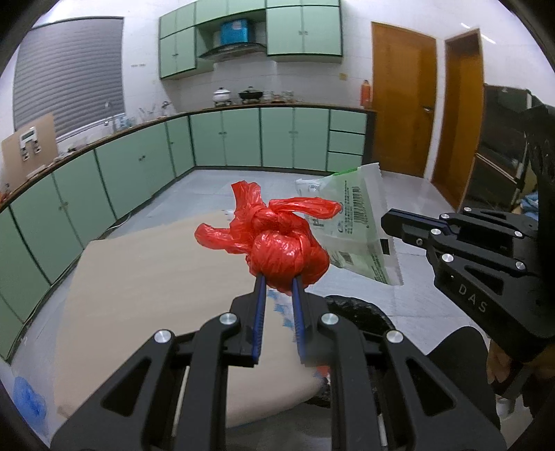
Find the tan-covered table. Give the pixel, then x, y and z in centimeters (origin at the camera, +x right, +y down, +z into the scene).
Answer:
(149, 278), at (-30.4, 11.8, 42.4)

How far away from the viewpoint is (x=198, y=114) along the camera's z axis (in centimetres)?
218.5

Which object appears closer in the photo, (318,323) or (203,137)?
(318,323)

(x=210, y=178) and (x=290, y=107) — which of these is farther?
(x=210, y=178)

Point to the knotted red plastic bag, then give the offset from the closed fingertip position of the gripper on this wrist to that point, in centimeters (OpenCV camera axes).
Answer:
(281, 250), offset (0.1, -2.2, -1.3)

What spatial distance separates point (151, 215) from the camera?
5.578 feet

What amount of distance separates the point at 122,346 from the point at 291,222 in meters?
0.404

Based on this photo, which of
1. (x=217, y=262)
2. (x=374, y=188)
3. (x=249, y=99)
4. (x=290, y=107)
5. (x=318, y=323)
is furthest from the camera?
(x=249, y=99)

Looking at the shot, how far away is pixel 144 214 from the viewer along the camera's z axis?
1.727 meters

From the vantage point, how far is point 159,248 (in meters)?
0.514

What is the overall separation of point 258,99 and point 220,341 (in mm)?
2625

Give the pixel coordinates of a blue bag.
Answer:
[30,404]

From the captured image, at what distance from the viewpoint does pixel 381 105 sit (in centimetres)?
211.8

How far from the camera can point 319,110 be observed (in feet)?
6.235

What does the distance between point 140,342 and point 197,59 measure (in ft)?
9.469

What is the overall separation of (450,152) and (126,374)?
10.567 feet

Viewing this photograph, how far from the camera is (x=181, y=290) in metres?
0.401

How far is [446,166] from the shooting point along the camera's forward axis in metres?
2.142

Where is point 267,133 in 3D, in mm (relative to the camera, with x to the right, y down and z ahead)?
(-133, -1030, 2166)

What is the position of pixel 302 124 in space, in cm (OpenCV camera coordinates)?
(24.1, -107.5, 202.5)
